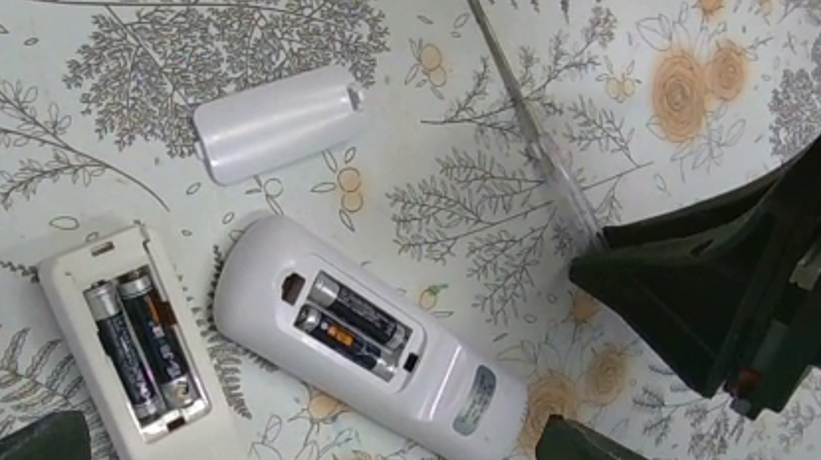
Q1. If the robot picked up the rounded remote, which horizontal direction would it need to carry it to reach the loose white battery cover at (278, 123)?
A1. left

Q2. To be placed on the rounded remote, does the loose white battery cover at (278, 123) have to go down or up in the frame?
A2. down

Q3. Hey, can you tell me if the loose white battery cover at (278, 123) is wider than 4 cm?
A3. nope

